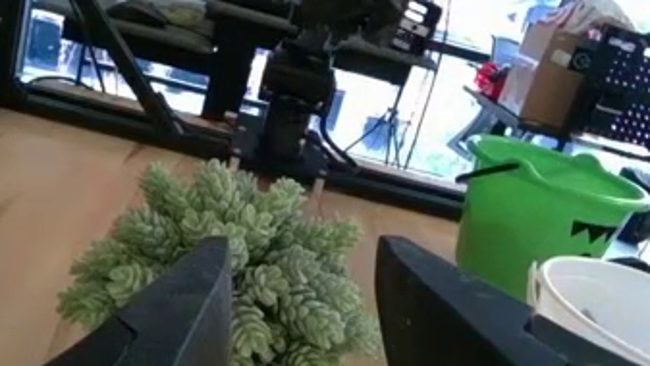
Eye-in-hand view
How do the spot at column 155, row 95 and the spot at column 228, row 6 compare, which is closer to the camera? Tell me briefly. It's the spot at column 155, row 95.
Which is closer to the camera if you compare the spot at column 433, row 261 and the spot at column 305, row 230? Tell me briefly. It looks like the spot at column 433, row 261 is nearer.
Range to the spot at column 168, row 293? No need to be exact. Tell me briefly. Approximately 8 centimeters.
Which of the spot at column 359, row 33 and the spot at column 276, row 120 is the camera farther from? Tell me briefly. The spot at column 276, row 120, by depth.
